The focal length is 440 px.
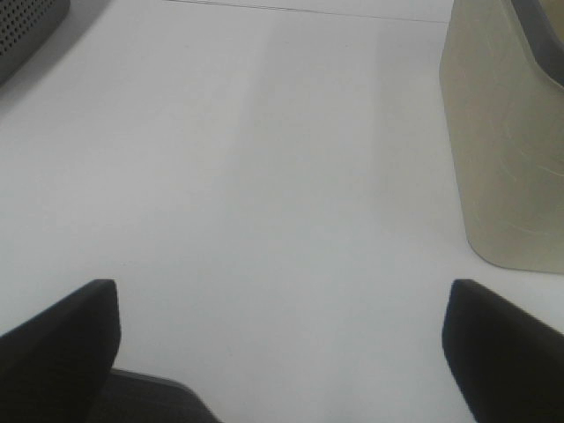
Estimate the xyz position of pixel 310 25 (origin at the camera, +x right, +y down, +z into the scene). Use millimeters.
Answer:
(43, -259, 669)

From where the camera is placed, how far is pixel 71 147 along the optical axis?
20.10 inches

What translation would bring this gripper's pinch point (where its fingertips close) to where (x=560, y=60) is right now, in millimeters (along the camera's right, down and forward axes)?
(156, -107, 128)

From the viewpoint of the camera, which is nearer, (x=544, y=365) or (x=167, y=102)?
(x=544, y=365)

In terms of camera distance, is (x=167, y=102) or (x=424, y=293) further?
(x=167, y=102)

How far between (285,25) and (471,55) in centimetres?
32.3

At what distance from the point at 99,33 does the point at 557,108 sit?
2.041 feet

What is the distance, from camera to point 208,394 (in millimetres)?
335

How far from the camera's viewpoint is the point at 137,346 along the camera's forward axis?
0.36 m

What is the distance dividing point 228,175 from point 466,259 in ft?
0.82

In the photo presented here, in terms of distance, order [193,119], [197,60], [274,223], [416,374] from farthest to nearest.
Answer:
[197,60]
[193,119]
[274,223]
[416,374]

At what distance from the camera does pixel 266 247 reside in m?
0.42

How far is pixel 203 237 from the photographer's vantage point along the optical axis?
1.400 ft

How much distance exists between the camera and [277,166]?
485mm

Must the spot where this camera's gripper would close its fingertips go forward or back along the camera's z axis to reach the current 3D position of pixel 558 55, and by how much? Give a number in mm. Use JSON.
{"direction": "forward", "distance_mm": 129}

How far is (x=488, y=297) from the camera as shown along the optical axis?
0.10 metres

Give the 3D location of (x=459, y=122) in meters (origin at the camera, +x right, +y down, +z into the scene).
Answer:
(0.184, -0.077, 0.461)

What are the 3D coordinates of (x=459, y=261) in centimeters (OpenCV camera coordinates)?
(16.2, 5.9, 40.4)

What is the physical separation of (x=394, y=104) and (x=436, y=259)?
222 millimetres

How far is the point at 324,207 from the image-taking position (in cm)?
44.7

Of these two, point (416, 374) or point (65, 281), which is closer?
point (416, 374)

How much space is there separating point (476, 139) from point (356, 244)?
0.14 meters

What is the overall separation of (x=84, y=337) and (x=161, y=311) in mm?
293

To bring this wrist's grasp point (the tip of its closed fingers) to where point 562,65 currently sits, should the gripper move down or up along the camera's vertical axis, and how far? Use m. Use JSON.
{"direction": "up", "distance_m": 0.104}

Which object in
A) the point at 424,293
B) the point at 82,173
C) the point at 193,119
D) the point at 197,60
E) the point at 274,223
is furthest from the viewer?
the point at 197,60

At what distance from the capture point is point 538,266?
38.5cm

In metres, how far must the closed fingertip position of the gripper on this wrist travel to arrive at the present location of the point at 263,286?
0.28
